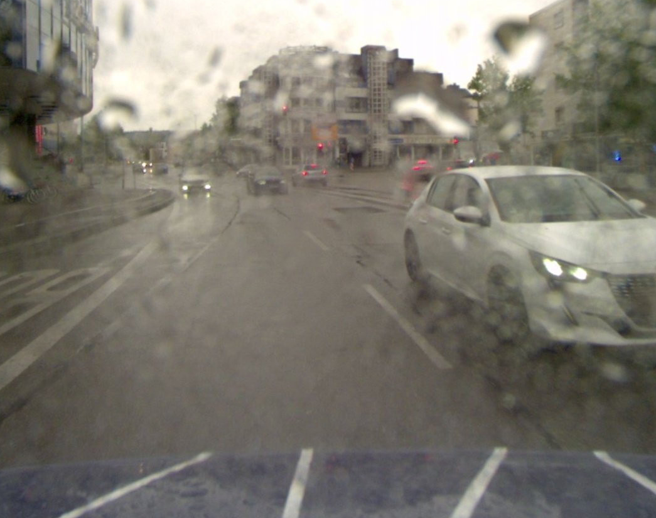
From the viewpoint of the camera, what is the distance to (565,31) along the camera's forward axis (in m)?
45.8

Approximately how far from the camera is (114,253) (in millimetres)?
11458

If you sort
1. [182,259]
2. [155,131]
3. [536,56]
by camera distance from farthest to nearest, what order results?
[155,131] → [536,56] → [182,259]

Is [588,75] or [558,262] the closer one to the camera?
[558,262]

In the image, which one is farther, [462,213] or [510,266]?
[462,213]

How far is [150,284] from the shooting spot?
8.41 metres

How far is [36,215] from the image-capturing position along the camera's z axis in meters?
19.9

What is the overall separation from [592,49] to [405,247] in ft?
85.2

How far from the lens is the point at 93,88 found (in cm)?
2896

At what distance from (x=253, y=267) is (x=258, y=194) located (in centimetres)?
1971

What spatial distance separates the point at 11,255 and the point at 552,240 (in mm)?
9655

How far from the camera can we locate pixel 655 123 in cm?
2654

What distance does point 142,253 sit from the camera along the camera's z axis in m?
11.3

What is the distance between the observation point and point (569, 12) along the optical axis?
147 ft

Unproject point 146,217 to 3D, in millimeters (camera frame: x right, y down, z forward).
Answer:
(-6083, -1438, 18949)

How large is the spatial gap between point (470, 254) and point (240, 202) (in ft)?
64.8

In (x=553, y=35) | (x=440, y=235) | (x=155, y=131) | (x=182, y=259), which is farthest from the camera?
(x=155, y=131)

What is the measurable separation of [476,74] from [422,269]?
131 feet

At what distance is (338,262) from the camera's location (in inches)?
377

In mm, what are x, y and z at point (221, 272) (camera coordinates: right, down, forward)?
(-1701, 169, 9160)

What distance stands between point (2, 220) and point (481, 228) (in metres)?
17.1

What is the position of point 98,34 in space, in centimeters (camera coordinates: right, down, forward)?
(-1232, -1197, 2870)

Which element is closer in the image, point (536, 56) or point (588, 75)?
point (588, 75)
